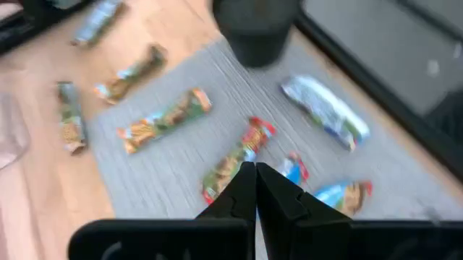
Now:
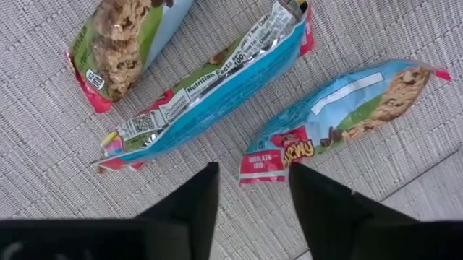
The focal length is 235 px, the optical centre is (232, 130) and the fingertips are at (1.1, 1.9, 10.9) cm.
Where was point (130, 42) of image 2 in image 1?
[227, 176]
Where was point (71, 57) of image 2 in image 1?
[202, 183]
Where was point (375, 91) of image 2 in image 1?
[340, 195]
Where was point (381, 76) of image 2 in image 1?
[341, 187]
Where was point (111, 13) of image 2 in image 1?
[222, 166]
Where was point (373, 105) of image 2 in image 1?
[342, 201]
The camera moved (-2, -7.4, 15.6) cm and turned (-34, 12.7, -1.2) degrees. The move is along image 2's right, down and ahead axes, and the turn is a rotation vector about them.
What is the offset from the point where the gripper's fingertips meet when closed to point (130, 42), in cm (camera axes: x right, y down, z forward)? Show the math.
Match in image 1: (227, 176)
Lens distortion: too large to triangulate
Depth ≈ 11.3 cm
Right of the camera = (x - centre x) × depth / focal length = (130 - 232) × 11.3 / 235 = -4.9 cm
Down from the camera = (y - centre y) × depth / focal length = (42 - 130) × 11.3 / 235 = -4.2 cm
From the fingertips = (right, down, depth) - fingertips = (-4.9, -4.2, 11.3) - (1.1, 1.9, 10.9) = (-6.0, -6.1, 0.4) cm
Between the fingers? no
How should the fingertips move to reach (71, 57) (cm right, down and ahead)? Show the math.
Match in image 1: (202, 183)
Lens distortion: small
Without the rotation = (202, 183) rotated by (34, -12.7, 1.2) degrees = (142, 35)
Parallax in x = 142 - 71 = 71 px
Pixels from centre = 142 - 232 = -90 px
Depth = (focal length × move right - pixels from centre × move ahead) / parallax = (235 × (-2) - (-90) × 15.6) / 71 = (-470 - (-1404)) / 71 = 934 / 71 = 13.2 cm
Right of the camera ≈ -9.2 cm
Down from the camera ≈ -4.2 cm
From the fingertips = (right, down, depth) - fingertips = (-9.2, -4.2, 13.2) - (1.1, 1.9, 10.9) = (-10.3, -6.1, 2.3) cm
Between the fingers? no
